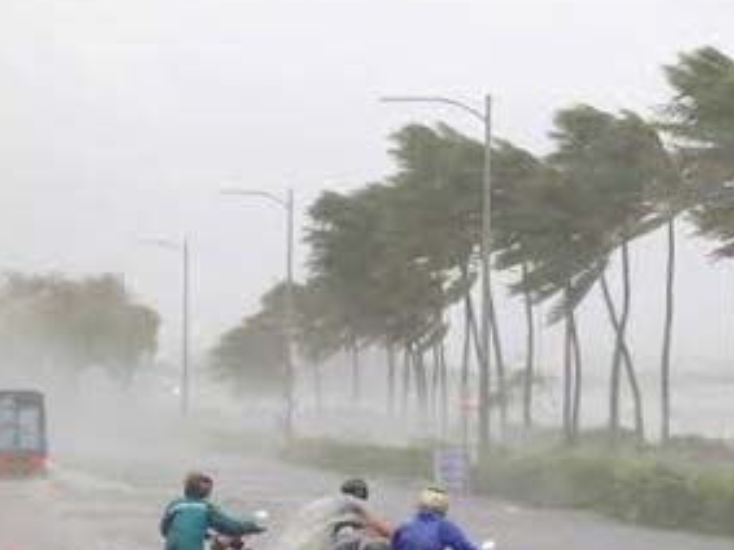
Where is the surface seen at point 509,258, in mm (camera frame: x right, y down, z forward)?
(4603, -544, 71227)

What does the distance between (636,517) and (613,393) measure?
2506 centimetres

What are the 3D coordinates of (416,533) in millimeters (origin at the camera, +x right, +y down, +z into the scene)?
(394, 2057, 17635)

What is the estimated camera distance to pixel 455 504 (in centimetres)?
4776

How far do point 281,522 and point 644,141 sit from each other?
27.6 meters

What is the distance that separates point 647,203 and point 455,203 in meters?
13.7

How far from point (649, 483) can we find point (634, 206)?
2540cm

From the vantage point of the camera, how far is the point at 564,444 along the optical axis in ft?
207

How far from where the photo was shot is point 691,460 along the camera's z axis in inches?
2257

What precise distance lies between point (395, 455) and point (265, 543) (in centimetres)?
3256

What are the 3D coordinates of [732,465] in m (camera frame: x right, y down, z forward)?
(9.15, 4.78, 54.94)

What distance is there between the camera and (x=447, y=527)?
58.0 feet

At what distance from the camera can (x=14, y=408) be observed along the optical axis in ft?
212

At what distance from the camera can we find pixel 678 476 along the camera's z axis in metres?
39.5

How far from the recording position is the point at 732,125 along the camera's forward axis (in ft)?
179

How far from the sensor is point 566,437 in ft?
217

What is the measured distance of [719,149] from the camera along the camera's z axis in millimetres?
56204
